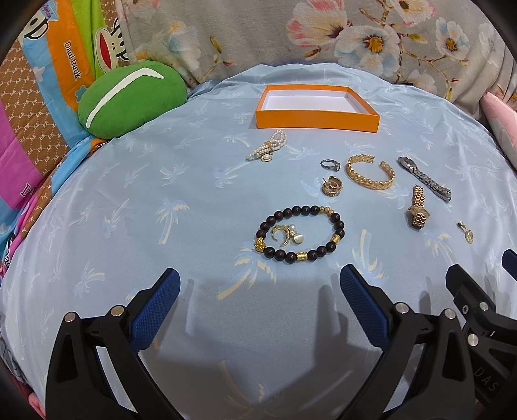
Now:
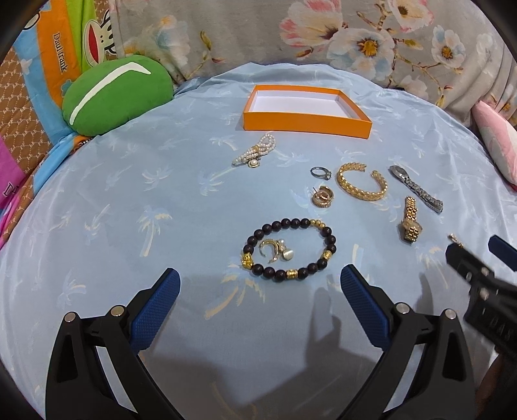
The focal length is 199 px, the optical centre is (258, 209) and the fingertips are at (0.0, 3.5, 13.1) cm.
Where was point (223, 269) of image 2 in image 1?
[236, 253]
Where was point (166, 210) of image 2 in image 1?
[183, 201]
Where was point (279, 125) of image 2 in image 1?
[290, 122]
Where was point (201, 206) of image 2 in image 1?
[216, 197]
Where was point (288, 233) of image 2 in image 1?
[299, 220]
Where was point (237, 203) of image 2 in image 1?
[251, 194]
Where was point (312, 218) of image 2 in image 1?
[322, 206]
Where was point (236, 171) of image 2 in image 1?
[249, 165]
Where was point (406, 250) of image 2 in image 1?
[413, 236]
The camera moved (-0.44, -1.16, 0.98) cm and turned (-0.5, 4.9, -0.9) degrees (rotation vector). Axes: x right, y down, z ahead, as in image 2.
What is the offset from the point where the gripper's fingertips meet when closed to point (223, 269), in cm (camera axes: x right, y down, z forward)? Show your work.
Match in image 1: (236, 253)
Lens distortion: too large to triangulate
Depth: about 13.9 cm
Right of the camera: about -2.5 cm
Down from the camera: about 4.4 cm
From the fingertips = (right, down, depth) - fingertips = (-2.5, 4.4, 13.9) - (0.0, 3.5, 13.1) = (-2.5, 0.9, 0.8) cm
Between the fingers? maybe
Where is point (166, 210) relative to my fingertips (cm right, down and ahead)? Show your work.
Match in image 1: (183, 201)
Lens distortion: too large to triangulate
Depth: about 18.1 cm
Right of the camera: about -9.1 cm
Down from the camera: about 0.1 cm
From the fingertips = (right, down, depth) - fingertips = (-9.1, 0.1, 18.1) - (0.0, 3.5, 13.1) = (-9.1, -3.4, 5.0) cm
Between the fingers? no
